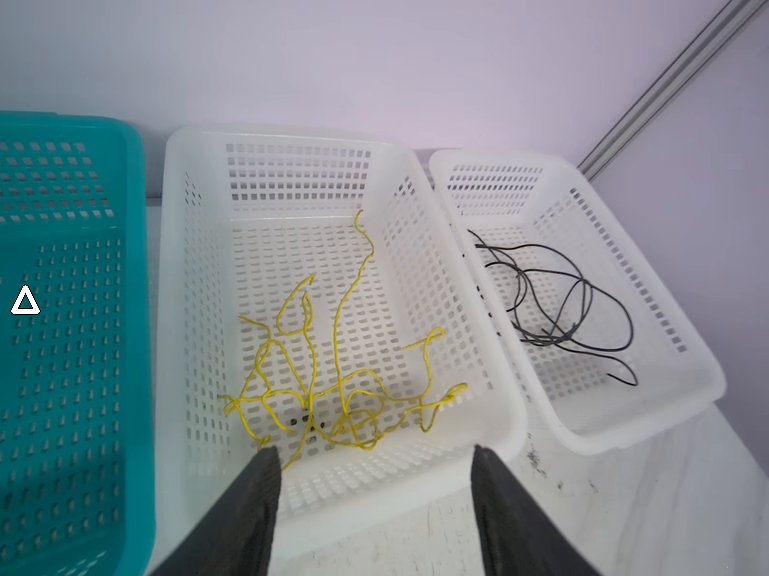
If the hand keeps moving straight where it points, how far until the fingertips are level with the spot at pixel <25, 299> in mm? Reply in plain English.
Approx. 202 mm.
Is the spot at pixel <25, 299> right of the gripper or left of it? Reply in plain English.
left
